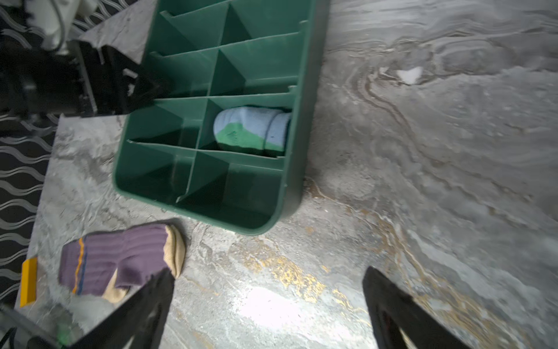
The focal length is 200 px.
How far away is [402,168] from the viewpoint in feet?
0.628

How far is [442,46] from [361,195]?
0.161 m

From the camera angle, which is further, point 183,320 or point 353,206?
point 183,320

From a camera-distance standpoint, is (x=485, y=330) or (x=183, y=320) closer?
(x=485, y=330)

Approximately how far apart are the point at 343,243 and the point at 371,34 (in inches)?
8.79

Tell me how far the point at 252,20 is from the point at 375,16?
0.487ft

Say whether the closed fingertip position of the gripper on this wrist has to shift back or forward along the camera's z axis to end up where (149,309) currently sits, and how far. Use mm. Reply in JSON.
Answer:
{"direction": "back", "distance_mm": 19}

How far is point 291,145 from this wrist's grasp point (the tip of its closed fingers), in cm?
9.2

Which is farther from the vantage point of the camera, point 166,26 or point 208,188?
point 166,26

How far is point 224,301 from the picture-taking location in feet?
0.808

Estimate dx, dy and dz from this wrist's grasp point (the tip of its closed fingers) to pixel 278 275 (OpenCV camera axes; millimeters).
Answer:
(11, 62, 129)

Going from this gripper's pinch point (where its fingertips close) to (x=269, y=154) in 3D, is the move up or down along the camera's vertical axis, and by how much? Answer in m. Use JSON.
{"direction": "up", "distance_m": 0.065}

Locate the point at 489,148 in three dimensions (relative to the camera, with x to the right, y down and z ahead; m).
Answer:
(0.188, -0.018, 0.167)

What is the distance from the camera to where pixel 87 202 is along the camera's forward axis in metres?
0.415

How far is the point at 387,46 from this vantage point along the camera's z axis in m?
0.217

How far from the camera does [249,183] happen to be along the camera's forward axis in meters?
0.255

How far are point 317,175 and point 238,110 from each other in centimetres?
11.0

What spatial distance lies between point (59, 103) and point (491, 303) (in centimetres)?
41.0

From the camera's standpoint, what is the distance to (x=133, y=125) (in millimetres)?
257

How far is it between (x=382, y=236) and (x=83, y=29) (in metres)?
0.923

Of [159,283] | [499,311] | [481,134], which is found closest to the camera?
[159,283]

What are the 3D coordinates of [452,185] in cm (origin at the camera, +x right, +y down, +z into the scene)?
(16.2, 1.3, 17.3)

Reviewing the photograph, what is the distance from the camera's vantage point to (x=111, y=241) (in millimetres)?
345

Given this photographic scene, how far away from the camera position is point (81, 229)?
40.7 cm

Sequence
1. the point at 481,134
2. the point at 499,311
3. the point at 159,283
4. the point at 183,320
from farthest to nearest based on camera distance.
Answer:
the point at 183,320
the point at 481,134
the point at 499,311
the point at 159,283

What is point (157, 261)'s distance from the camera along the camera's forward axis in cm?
30.0

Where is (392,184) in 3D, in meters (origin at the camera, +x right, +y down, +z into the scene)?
(0.121, 0.013, 0.192)
